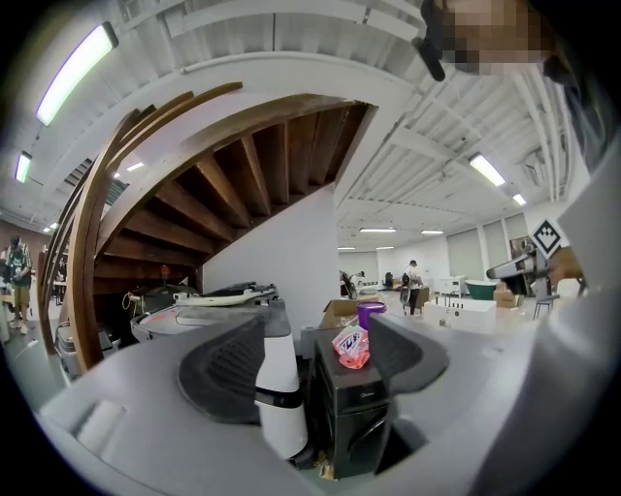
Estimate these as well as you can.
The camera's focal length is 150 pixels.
**Question:** Tell me the distance from the viewpoint to the wooden staircase seen at (x=233, y=165). [metres]
**Answer:** approximately 0.83 m

**Question:** Is the surface at (x=350, y=243) farther from the camera than the surface at (x=242, y=260), or is it the other way around?
**Answer:** the surface at (x=350, y=243)

**Question:** Now determine: the surface at (x=427, y=266) or the surface at (x=190, y=306), which is farther from the camera?
**Answer:** the surface at (x=427, y=266)

**Question:** Compute the depth of the surface at (x=355, y=217) in camera coordinates. [metres]
**Answer:** approximately 3.67 m

**Question:** Along the viewing direction, how far away is the surface at (x=276, y=234)? [metres]
**Answer:** approximately 1.76 m

**Question:** Estimate the distance between the camera and the surface at (x=208, y=263). [metres]
**Answer:** approximately 1.57 m

**Question:** Measure the straight-line distance from the surface at (x=427, y=266) to the wooden staircase seen at (x=233, y=165). [metres]
**Answer:** approximately 7.02 m

